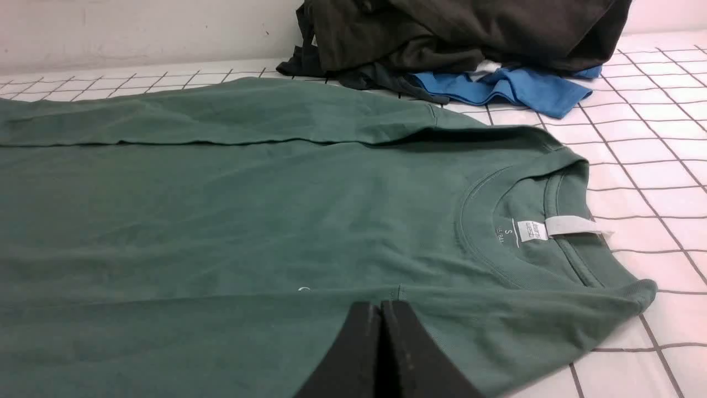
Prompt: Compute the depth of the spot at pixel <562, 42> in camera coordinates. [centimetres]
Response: 55.3 centimetres

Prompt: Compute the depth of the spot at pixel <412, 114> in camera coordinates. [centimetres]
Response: 50.7 centimetres

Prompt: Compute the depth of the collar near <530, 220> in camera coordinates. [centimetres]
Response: 38.4 centimetres

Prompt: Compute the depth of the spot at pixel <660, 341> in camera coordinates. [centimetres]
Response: 28.3 centimetres

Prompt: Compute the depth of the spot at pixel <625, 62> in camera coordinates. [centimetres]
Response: 64.0 centimetres

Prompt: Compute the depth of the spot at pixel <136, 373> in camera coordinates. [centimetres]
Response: 29.1 centimetres

